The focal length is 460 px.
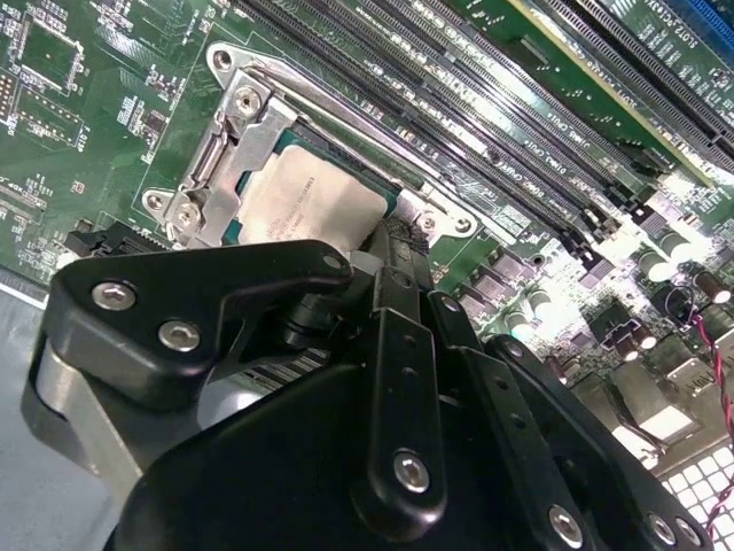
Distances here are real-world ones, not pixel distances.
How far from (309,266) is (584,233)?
3.92 inches

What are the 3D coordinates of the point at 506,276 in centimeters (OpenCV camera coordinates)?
(5.1, 0.1, 16.4)

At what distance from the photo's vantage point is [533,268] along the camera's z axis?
16.9 cm

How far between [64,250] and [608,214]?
19.7 cm

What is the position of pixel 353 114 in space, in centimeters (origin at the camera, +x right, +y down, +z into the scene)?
(-0.3, -4.9, 14.1)

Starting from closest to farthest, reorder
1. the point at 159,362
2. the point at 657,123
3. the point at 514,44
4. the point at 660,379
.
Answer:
the point at 159,362 < the point at 514,44 < the point at 657,123 < the point at 660,379

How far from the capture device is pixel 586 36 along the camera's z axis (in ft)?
0.404

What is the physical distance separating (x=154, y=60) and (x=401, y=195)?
8.7 centimetres

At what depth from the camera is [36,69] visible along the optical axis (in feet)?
0.458

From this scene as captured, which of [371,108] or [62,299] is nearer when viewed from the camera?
[62,299]

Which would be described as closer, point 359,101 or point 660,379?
point 359,101

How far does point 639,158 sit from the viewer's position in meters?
0.132

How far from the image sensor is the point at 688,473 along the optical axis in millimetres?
165

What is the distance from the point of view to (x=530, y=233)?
0.529 ft

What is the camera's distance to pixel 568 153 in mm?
145

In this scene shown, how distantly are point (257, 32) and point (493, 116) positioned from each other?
75 millimetres

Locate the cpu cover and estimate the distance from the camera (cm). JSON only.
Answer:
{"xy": [231, 142], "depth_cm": 14.4}

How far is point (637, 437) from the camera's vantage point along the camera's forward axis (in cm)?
17.1
